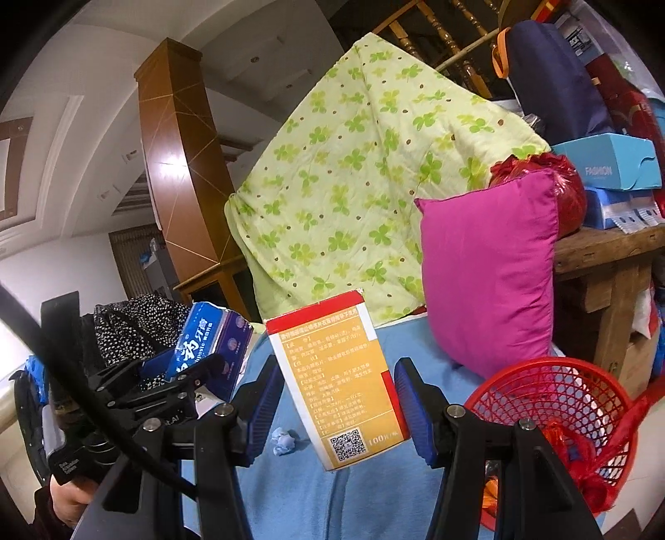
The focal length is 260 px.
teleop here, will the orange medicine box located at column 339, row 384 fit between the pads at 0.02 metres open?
no
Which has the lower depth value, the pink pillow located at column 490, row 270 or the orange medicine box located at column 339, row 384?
The nearer one is the orange medicine box.
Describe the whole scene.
A two-fingered gripper is in front of an orange and white box above a blue cloth, with a pink pillow, a red plastic basket and a leaf-patterned fabric nearby. A wooden table on the right holds boxes and bags, and a brown pillar rises towards a white ceiling. Part of a hand and some dark equipment show at the lower left.
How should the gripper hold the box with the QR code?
Gently by its sides, without crushing it.
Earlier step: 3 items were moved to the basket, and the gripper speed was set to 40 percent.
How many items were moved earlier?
3 items were moved to the basket.
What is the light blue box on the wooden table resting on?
It is resting on a darker blue box.
